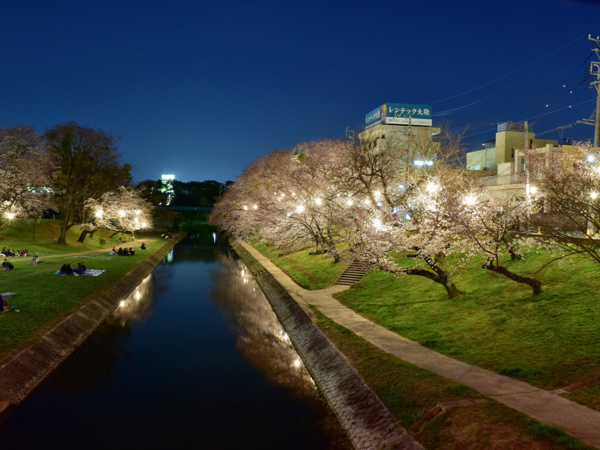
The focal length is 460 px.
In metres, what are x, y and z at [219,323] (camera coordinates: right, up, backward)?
(-4.94, -6.05, -28.76)

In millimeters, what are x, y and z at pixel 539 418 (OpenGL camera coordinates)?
(5373, -4350, -10366)

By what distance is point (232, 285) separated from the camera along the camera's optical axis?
140 feet

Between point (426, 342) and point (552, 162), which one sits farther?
point (552, 162)

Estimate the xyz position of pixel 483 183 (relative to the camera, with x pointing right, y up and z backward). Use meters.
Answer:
(20.55, 4.66, -51.76)

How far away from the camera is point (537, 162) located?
130 feet

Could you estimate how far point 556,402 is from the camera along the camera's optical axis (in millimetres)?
11275

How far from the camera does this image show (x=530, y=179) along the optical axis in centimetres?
3340

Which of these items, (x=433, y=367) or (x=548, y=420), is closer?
(x=548, y=420)

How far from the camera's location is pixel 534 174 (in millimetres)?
35632

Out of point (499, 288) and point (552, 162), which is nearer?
point (499, 288)

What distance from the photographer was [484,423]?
10.4m

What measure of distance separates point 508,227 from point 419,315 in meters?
6.92

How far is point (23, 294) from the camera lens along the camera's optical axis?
86.0 ft

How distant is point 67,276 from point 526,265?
29919mm

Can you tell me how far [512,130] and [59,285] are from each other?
6416 cm

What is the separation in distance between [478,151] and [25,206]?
60327 mm

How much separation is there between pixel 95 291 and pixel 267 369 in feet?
54.1

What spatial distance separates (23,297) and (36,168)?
26723 millimetres

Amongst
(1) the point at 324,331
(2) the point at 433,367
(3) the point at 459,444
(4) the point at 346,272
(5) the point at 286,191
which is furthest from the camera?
(5) the point at 286,191

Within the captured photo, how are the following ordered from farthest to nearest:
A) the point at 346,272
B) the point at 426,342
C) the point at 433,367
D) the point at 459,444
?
the point at 346,272, the point at 426,342, the point at 433,367, the point at 459,444

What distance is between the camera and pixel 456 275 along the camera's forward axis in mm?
26770

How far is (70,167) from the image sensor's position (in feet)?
177
